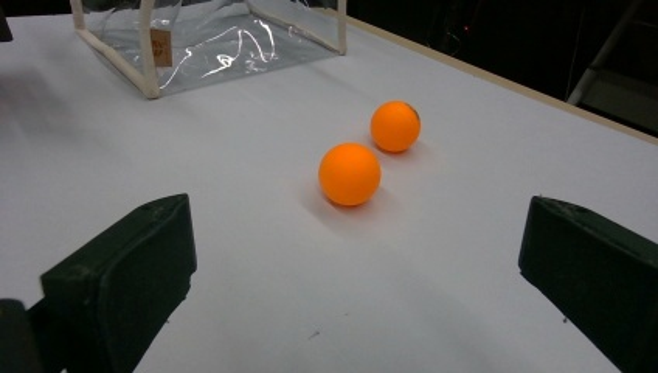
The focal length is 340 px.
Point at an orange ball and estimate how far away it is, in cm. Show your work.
Position in the image: (349, 170)
Opposite edges: (349, 143), (349, 205)
Size in the image = 205 − 143 = 62 px
Physical size ≈ 3.9 cm
Depth = focal length × physical size / size in the image = 340 × 3.9 / 62 = 21.4 cm
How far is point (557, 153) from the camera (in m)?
0.308
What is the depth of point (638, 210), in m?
0.257
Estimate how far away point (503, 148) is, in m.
0.302
